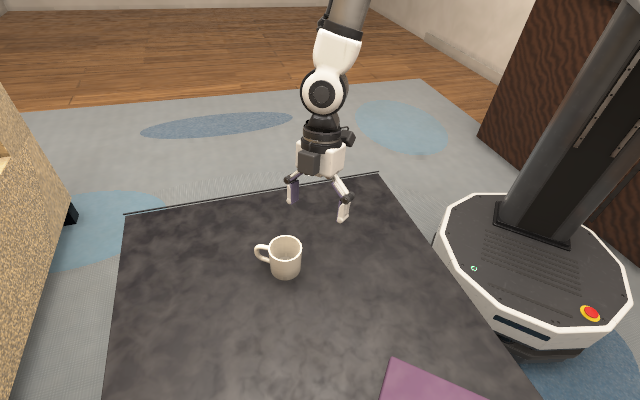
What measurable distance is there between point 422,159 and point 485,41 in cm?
172.0

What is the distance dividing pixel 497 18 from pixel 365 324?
2.973m

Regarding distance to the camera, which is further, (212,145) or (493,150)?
(493,150)

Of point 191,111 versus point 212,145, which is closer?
point 212,145

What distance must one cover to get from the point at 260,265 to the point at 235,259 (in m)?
0.061

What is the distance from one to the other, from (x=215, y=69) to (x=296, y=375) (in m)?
2.617

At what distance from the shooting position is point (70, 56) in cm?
268.1

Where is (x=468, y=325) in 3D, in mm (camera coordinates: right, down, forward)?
(304, 257, 668)

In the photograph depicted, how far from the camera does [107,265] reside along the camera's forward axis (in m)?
1.209

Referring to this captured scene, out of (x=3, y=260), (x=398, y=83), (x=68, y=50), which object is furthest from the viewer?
(x=68, y=50)

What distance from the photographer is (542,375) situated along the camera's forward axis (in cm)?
100.7

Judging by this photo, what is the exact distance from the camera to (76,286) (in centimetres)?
114.0

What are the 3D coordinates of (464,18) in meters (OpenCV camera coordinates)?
(1.320, -1.658, 2.984)

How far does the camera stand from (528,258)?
1.020 m

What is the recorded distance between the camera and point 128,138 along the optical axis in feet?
5.981

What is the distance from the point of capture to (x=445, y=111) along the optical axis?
7.514ft

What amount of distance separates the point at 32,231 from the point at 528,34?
2218 millimetres

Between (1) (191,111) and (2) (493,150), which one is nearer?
(2) (493,150)

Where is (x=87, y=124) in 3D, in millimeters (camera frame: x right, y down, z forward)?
(-1356, -440, 1904)

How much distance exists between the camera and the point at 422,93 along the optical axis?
2.490 m

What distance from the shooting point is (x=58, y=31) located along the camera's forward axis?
10.188ft

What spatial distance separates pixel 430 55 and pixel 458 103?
3.395 ft

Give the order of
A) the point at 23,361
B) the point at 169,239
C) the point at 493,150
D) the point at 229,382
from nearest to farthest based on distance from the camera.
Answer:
the point at 229,382, the point at 169,239, the point at 23,361, the point at 493,150
